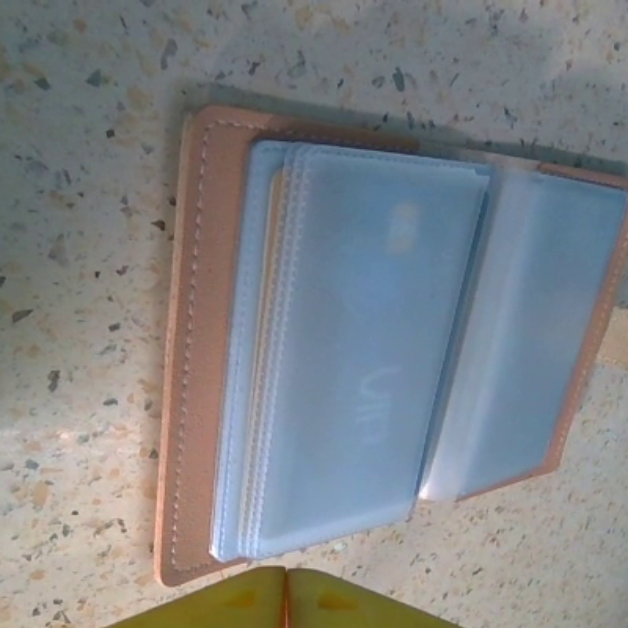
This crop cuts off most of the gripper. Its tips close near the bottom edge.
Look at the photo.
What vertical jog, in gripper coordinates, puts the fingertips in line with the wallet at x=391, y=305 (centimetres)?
up by 2.3 cm
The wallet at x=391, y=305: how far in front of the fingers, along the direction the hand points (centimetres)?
6.6 cm
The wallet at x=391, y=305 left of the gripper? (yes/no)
no
